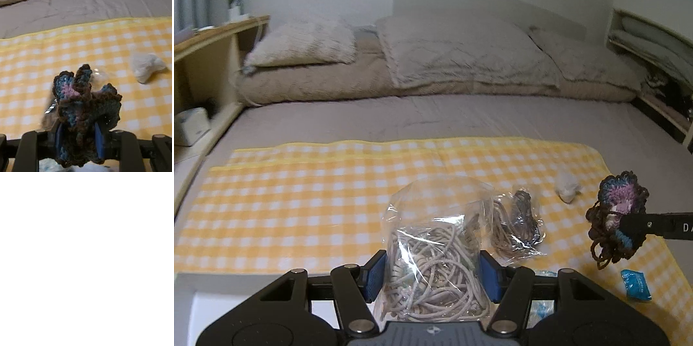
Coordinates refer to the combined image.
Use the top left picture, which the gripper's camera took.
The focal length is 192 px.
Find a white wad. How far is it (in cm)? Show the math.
Pixel: (146, 65)
Edge pixels: (136, 51), (152, 74)
Size in the image = √((152 - 136)² + (74 - 51)²) = 28 px
Physical size ≈ 5.4 cm
Depth = focal length × physical size / size in the image = 192 × 5.4 / 28 = 37.0 cm
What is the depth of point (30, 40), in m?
0.523
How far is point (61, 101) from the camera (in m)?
0.125
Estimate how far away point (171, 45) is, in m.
0.412
